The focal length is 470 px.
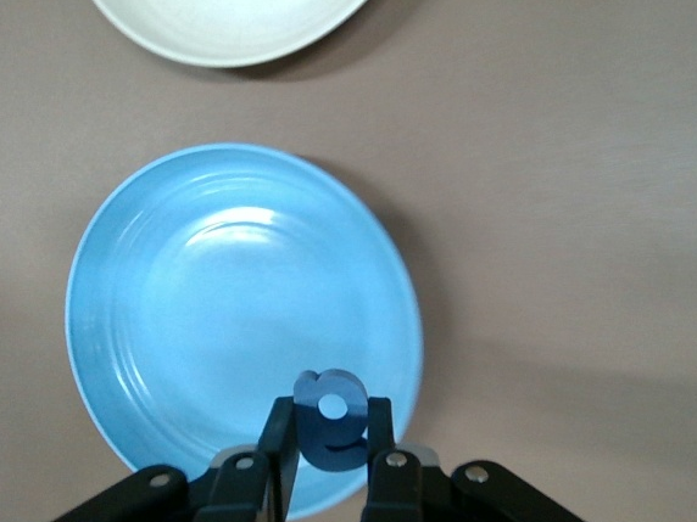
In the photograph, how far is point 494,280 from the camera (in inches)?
9.18

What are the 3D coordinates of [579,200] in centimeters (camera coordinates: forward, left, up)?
(21.9, -10.9, 2.9)

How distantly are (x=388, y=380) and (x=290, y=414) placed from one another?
0.319ft

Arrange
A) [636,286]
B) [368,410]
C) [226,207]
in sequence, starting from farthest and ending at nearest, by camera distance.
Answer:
[226,207]
[636,286]
[368,410]

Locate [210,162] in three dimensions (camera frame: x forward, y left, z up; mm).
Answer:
(242, 71, 51)

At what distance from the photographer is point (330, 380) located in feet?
0.487

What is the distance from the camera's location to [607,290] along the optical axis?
0.220 meters

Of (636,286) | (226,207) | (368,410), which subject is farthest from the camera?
(226,207)

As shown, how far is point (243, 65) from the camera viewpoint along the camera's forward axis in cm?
23.0

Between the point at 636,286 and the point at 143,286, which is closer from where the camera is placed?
the point at 636,286

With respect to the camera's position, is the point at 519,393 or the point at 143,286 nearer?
the point at 519,393

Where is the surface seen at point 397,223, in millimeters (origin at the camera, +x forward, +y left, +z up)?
(242, -25, 19)

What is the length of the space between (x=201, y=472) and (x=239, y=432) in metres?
0.031

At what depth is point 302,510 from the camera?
0.242 meters

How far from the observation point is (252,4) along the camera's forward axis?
9.69 inches

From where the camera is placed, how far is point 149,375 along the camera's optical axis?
284mm

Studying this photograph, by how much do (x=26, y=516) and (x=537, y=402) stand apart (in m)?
0.347

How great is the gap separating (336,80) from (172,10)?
10.1cm

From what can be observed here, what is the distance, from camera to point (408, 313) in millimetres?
221

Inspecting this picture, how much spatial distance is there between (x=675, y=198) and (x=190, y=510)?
22.7 centimetres

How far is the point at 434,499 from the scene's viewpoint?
0.354 feet

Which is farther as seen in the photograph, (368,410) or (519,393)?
(519,393)

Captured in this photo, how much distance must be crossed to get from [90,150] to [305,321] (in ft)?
0.552
